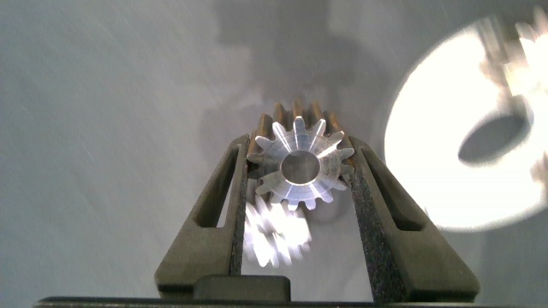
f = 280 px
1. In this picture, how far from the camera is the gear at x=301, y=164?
10.9 cm
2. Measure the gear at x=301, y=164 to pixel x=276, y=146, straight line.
1.3 cm
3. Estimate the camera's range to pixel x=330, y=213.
21.7 cm
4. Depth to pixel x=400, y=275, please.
6.6 cm
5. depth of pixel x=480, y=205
20.6 cm
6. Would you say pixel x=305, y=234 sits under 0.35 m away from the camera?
yes
